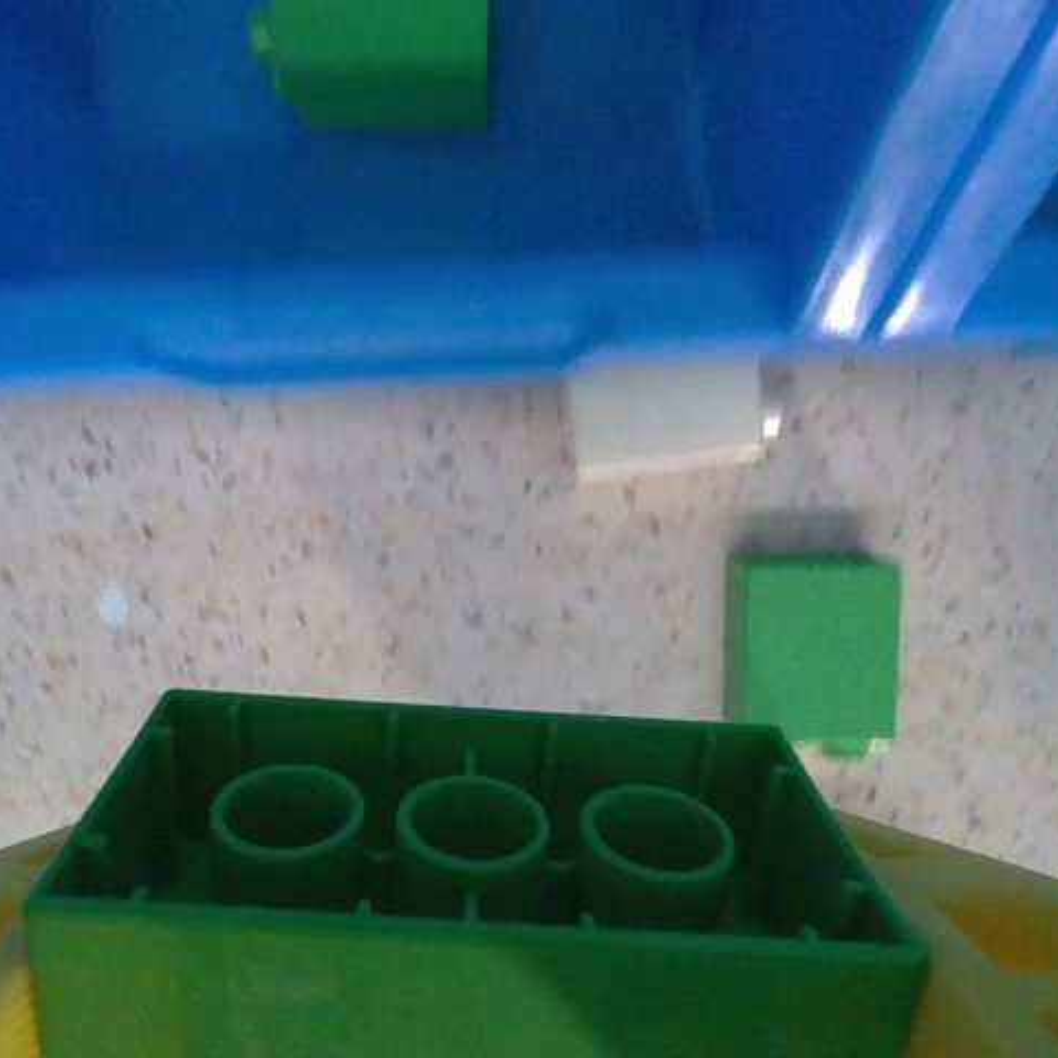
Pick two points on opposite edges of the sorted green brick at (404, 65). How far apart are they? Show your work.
True size ≈ 4.0 cm
Opposite edges: (265, 65), (488, 65)
Size in the image = 488 − 265 = 223 px
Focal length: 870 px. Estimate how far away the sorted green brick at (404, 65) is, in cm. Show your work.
Distance = focal length × true size ÷ size in the image = 870 × 4.0 ÷ 223 = 15.6 cm
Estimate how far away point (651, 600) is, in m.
0.191
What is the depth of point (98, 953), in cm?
6.1
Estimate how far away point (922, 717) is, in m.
0.191
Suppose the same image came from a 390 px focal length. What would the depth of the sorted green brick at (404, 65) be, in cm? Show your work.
Distance = focal length × true size ÷ size in the image = 390 × 4.0 ÷ 223 = 7.0 cm
